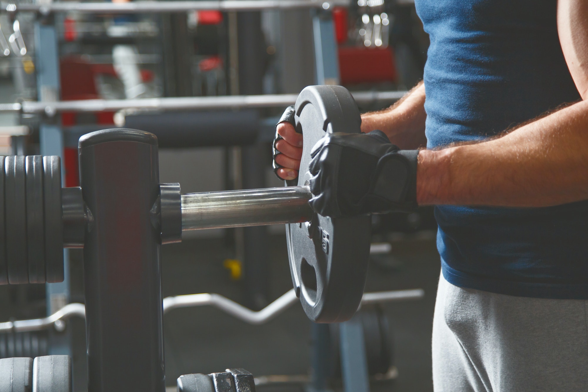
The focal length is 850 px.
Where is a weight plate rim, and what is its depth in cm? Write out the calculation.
Location: (35, 219)
Edges: (34, 155), (36, 282)
Apparent size = sqrt((36 - 34)^2 + (282 - 155)^2) = 127 px
Physical size ≈ 18.5 cm
Distance = focal length * physical size / apparent size = 850 * 18.5 / 127 = 123.8 cm
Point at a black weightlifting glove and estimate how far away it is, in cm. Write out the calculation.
Location: (361, 175)
Edges: (310, 173), (415, 178)
Apparent size = sqrt((415 - 310)^2 + (178 - 173)^2) = 105 px
Physical size ≈ 15.7 cm
Distance = focal length * physical size / apparent size = 850 * 15.7 / 105 = 127.1 cm
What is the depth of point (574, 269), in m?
1.494
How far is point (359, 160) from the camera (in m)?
1.266
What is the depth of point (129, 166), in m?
1.253
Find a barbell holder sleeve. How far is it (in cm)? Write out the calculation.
Location: (245, 208)
Edges: (181, 212), (307, 203)
Apparent size = sqrt((307 - 181)^2 + (212 - 203)^2) = 126 px
Physical size ≈ 19.7 cm
Distance = focal length * physical size / apparent size = 850 * 19.7 / 126 = 132.9 cm
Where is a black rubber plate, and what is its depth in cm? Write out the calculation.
Location: (331, 238)
Edges: (322, 86), (331, 320)
Apparent size = sqrt((331 - 322)^2 + (320 - 86)^2) = 234 px
Physical size ≈ 36.0 cm
Distance = focal length * physical size / apparent size = 850 * 36.0 / 234 = 130.8 cm
